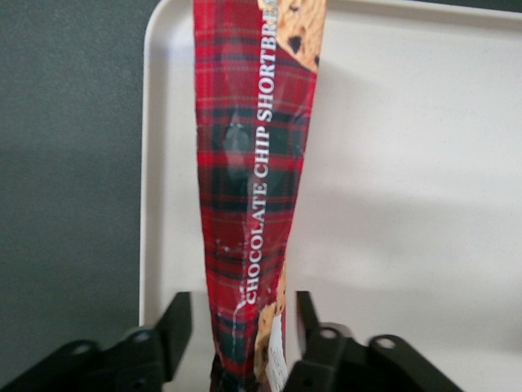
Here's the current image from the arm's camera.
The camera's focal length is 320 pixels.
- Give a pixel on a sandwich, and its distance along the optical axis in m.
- This image doesn't seem to have a sandwich in it.
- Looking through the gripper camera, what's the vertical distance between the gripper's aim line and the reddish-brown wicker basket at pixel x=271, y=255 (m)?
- I'd need a view that shows the reddish-brown wicker basket, and this one doesn't.
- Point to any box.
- x=253, y=163
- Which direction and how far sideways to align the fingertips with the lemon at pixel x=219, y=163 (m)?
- This photo doesn't show any lemon.
